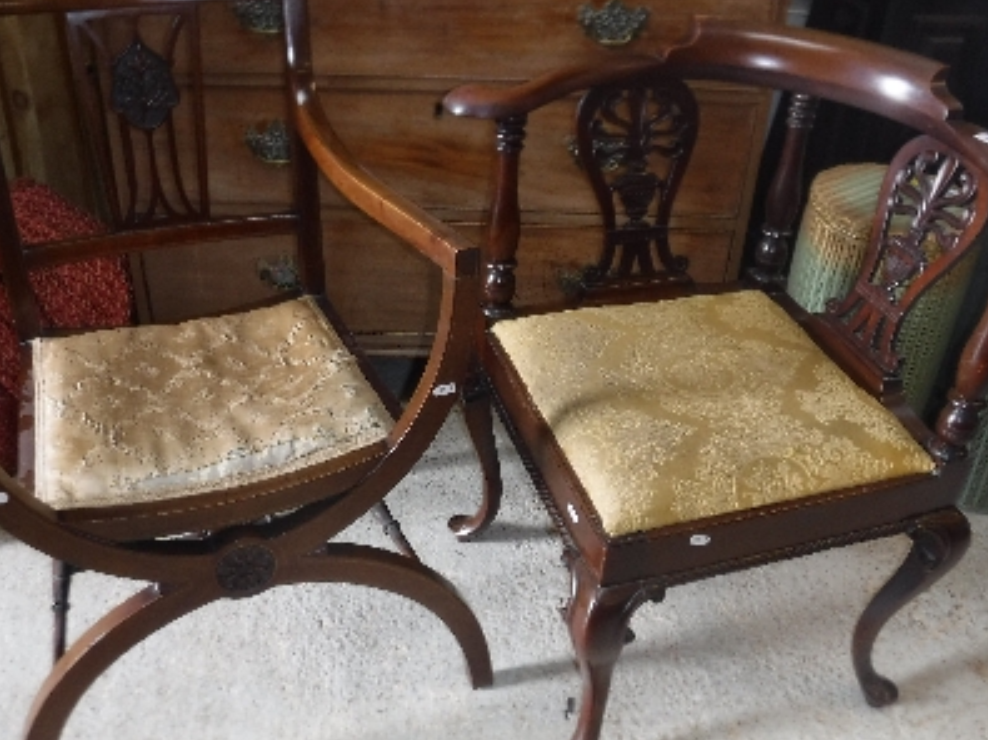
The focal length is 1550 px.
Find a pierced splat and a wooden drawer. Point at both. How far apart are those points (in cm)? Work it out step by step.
Pierced splat: at (911, 243), depth ~ 199.7 cm
Wooden drawer: at (496, 16), depth ~ 235.9 cm
Gap in the image plane ~ 65.0 cm
Depth gap = 235.9 - 199.7 = 36.2 cm
Straight-line distance = sqrt(gap in the image plane**2 + depth gap**2) = sqrt(65.0**2 + 36.2**2) = 74.4 cm
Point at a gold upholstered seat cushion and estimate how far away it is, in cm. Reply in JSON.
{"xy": [699, 411], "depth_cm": 196.2}
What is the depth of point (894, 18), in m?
2.59
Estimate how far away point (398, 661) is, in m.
2.24
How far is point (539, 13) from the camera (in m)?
2.36
